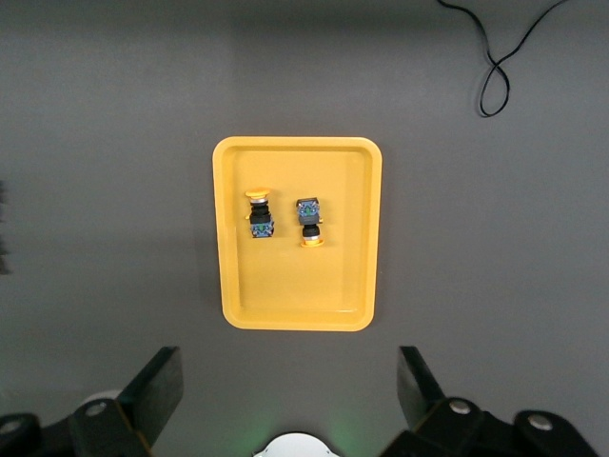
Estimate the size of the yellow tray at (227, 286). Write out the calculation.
Actual size ≈ 33.5 cm
Edges: (295, 330), (297, 137)
Size in the image = √((297 - 295)² + (330 - 137)²) = 193 px
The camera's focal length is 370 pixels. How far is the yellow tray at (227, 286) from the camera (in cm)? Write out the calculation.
Distance from the camera = focal length × actual size / size in the image = 370 × 33.5 / 193 = 64.2 cm
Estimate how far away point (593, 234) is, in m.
0.61
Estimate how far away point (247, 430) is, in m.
0.75
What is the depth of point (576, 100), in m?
0.56
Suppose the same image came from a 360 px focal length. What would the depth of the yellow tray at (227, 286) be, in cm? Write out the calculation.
Distance from the camera = focal length × actual size / size in the image = 360 × 33.5 / 193 = 62.5 cm
